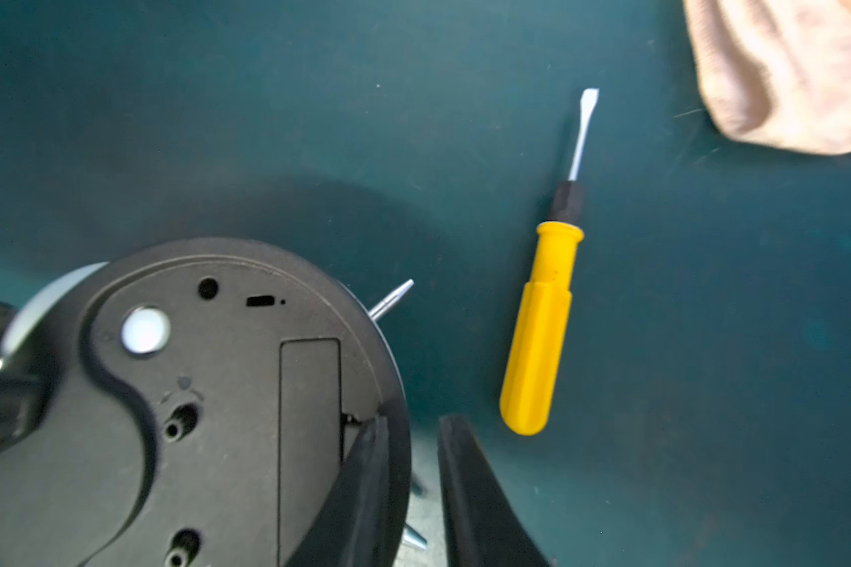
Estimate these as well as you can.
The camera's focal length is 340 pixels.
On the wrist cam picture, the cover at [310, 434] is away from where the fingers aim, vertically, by 0.7 centimeters up.
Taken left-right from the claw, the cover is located 2.6 centimeters left.
